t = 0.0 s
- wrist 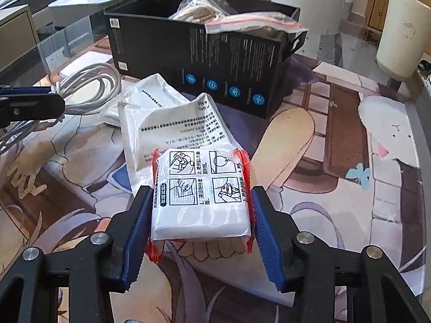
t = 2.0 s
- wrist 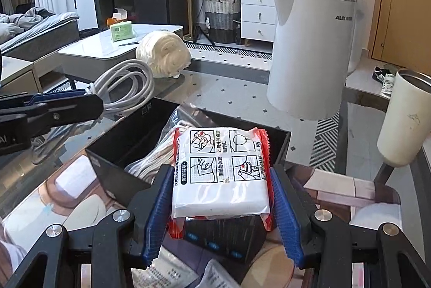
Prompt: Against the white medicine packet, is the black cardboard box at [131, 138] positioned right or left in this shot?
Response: Left

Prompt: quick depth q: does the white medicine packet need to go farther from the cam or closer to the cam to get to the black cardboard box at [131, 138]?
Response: Farther

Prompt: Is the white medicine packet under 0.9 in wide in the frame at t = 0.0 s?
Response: Nope

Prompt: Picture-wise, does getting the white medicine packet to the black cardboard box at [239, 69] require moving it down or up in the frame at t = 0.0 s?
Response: Up

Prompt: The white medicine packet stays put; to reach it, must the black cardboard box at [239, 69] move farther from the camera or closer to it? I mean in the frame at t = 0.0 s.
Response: Closer

